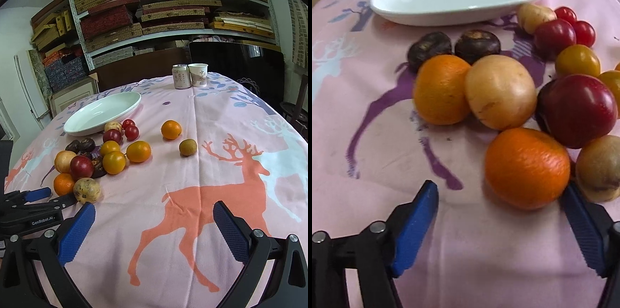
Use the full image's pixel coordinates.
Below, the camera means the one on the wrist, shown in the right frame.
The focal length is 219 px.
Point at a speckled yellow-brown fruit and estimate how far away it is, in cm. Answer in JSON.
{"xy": [608, 169], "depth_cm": 10.0}
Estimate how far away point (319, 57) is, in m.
0.200
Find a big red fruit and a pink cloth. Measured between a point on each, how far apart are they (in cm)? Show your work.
Big red fruit: pixel (579, 110), depth ≈ 10.4 cm
Pink cloth: pixel (325, 179), depth ≈ 12.2 cm
Difference in the image plane ≈ 17.7 cm
Depth difference = 12.2 − 10.4 = 1.8 cm
Distance = √(difference in the image plane² + depth difference²) = √(17.7² + 1.8²) = 17.8 cm
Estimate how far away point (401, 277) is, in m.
0.094
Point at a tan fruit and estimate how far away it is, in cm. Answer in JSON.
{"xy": [500, 92], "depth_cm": 10.6}
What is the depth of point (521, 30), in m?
0.218
